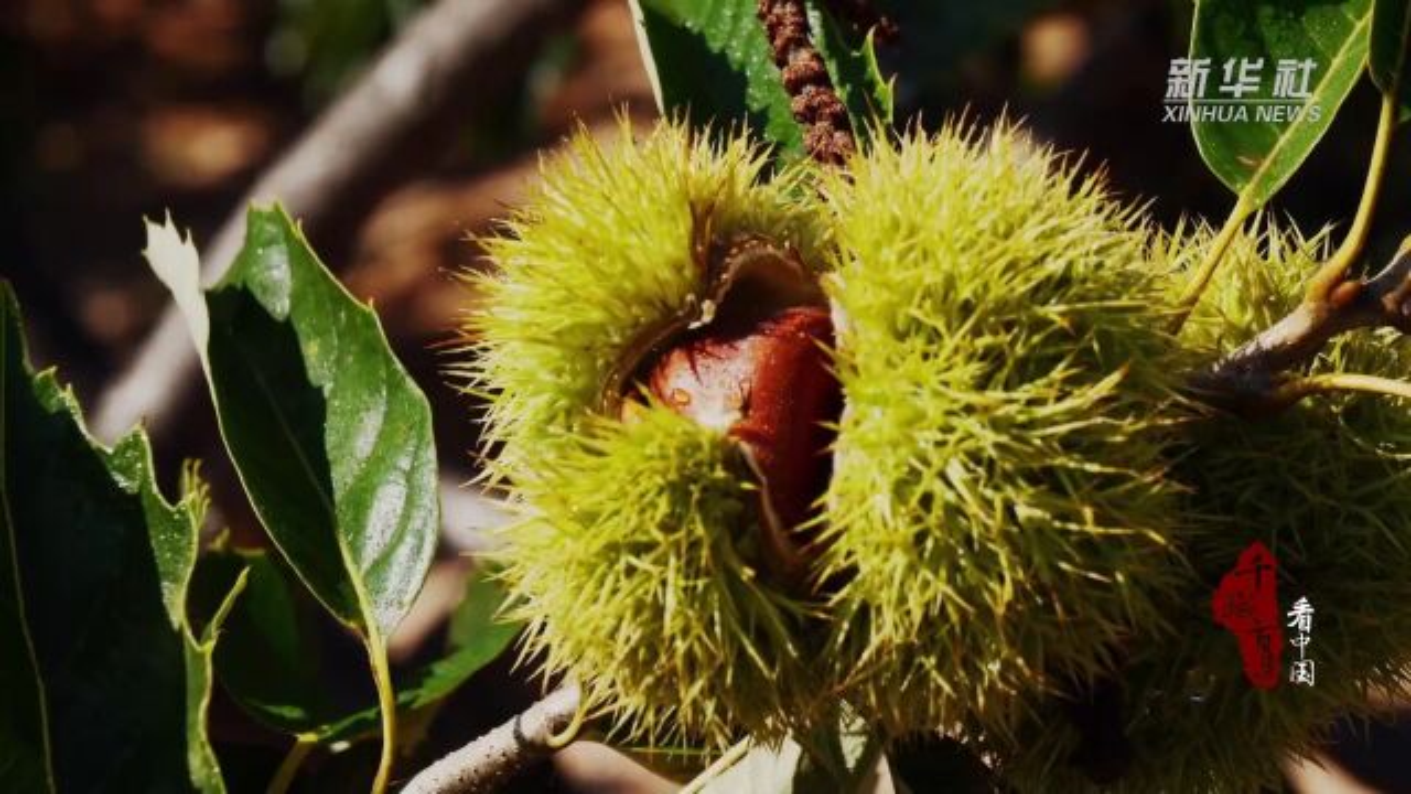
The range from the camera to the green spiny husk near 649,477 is 32.0 cm.
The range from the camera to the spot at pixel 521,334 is 33.3 cm.
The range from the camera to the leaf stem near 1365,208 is 34.3 cm.
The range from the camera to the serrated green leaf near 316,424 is 40.7 cm.
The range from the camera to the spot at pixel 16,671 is 37.9 cm.
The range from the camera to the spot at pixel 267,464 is 40.4 cm.
